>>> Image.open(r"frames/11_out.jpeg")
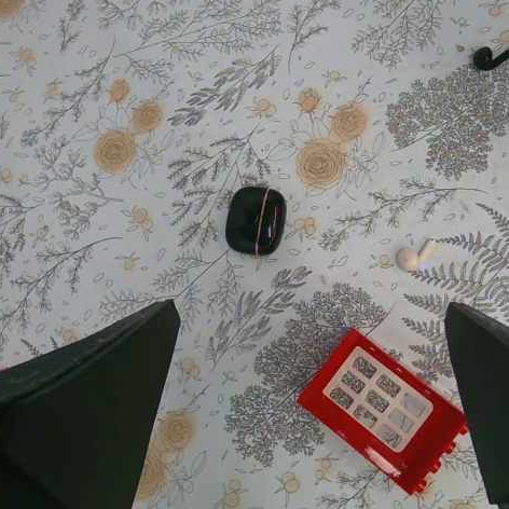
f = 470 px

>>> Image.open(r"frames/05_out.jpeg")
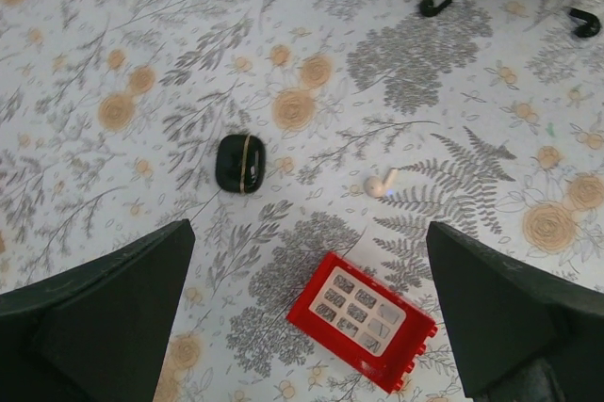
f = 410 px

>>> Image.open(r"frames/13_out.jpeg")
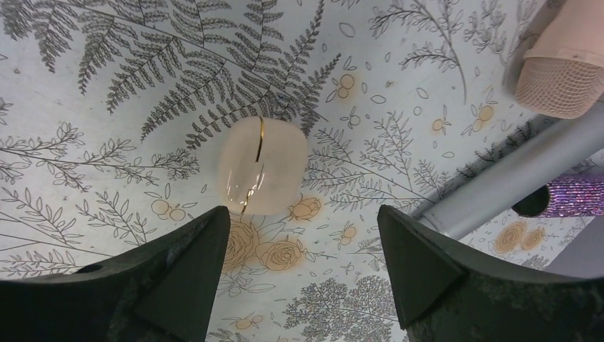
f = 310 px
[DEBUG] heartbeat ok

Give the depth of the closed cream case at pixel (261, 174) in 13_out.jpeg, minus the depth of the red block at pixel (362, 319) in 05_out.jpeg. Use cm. -19.6 centimetres
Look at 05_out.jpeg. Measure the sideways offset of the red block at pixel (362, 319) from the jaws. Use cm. Right 4.3 centimetres
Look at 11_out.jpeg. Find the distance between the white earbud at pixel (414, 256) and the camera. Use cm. 34.1 centimetres
